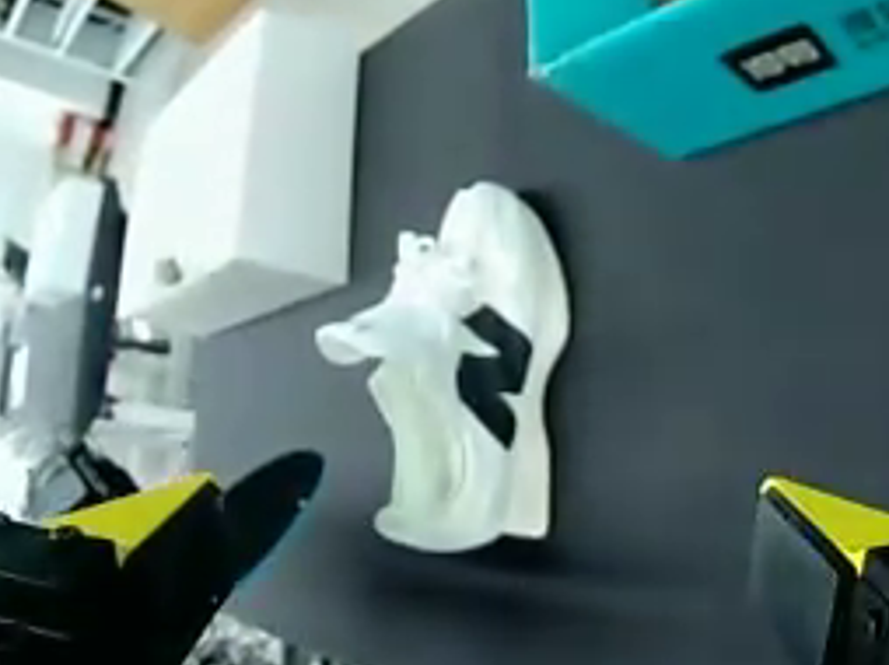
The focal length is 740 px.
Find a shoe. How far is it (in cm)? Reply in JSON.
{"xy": [463, 341], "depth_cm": 52.7}
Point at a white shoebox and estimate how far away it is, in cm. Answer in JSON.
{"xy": [236, 229], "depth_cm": 70.2}
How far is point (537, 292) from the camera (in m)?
0.555
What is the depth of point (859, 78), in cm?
41.0
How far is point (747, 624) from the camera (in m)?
0.395
